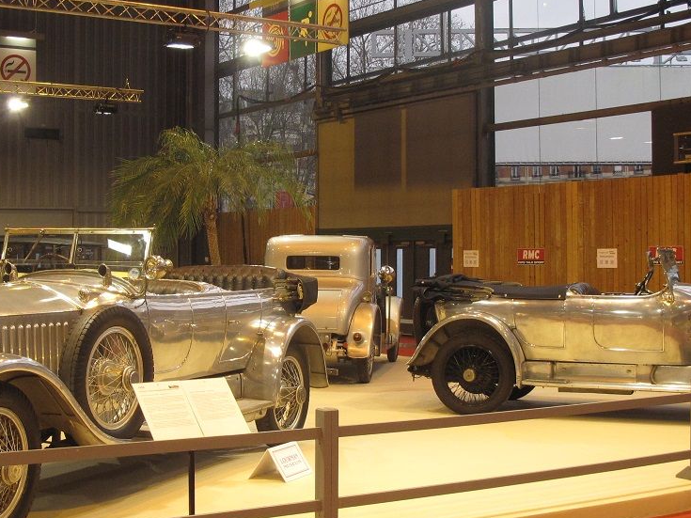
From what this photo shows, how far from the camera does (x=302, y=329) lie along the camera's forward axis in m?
8.14

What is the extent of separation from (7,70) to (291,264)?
1381 centimetres

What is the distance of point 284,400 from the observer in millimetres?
8035

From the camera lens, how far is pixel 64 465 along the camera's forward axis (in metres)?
7.09

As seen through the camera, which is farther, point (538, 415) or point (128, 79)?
point (128, 79)

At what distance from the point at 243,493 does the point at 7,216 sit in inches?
843

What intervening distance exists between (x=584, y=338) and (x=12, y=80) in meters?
17.5

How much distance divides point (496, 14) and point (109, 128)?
12.9 meters

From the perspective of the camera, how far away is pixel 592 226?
15683 millimetres

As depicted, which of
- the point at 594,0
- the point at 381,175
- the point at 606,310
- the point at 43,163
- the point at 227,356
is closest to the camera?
the point at 227,356

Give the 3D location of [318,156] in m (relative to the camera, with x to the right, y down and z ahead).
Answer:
(-0.61, -2.23, 21.91)

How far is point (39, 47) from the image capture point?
25.2 meters

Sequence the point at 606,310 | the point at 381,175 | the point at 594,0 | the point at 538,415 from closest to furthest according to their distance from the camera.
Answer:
the point at 538,415 → the point at 606,310 → the point at 594,0 → the point at 381,175

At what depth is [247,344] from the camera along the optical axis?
7.69 meters

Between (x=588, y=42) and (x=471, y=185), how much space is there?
131 inches

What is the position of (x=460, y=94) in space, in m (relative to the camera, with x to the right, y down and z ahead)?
(2.04, -2.95, 18.27)

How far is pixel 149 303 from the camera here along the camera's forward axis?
6.56 m

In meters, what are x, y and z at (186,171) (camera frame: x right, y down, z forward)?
(-3.28, -1.80, 20.50)

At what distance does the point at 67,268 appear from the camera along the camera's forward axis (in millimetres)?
7071

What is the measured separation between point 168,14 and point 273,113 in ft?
18.8

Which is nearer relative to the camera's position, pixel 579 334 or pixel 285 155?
pixel 579 334

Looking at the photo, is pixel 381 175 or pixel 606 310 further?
pixel 381 175

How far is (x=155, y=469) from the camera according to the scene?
22.7 ft
